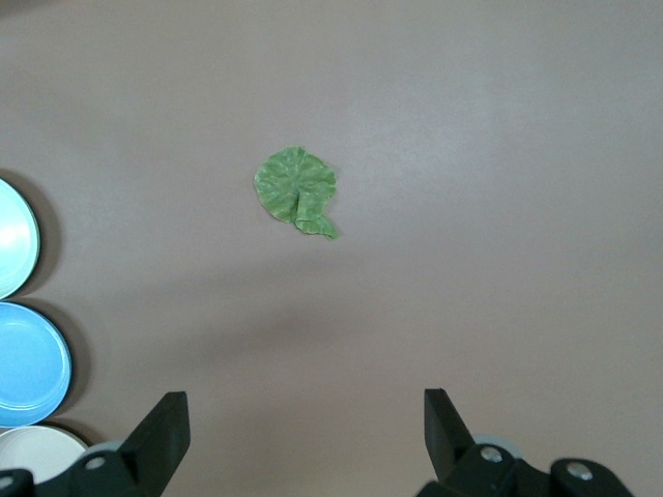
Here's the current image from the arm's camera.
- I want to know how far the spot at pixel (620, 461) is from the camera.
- about 618 millimeters
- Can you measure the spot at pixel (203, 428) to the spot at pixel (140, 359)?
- about 147 millimeters
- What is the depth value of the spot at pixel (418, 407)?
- about 616 millimeters
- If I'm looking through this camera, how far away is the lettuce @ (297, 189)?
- about 578 millimeters
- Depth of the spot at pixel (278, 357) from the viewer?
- about 613 millimeters
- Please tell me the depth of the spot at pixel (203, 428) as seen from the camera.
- about 631 millimeters
